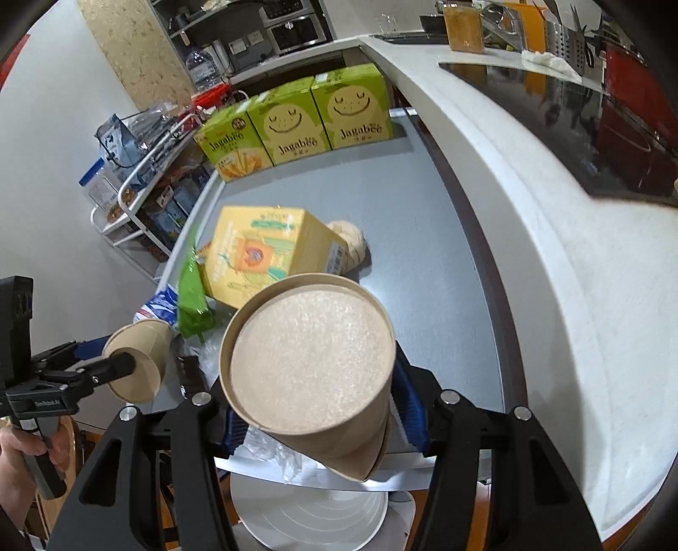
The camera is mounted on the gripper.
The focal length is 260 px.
Of the point at (374, 394) and the point at (245, 210), the more remote from the camera is the point at (245, 210).
Of the point at (115, 327) and the point at (292, 336), the more remote from the camera is the point at (115, 327).
Of the point at (542, 207) and the point at (334, 253), the more remote from the camera is the point at (334, 253).
The distance between the lens and the point at (491, 354) is 16.7 centimeters.
The point at (245, 210) and the point at (374, 394) sit about 16.7 centimeters from each other.
A straight line from the point at (292, 336) to the point at (491, 354) would be 16.7 centimeters long.
